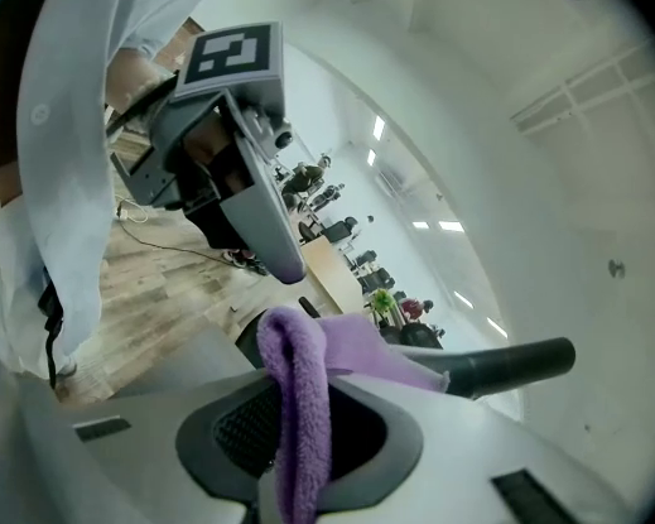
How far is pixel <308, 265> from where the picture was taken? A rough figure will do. about 119 cm
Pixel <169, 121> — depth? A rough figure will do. about 7 cm
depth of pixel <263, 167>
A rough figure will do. about 12 cm
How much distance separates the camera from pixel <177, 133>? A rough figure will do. about 8 cm
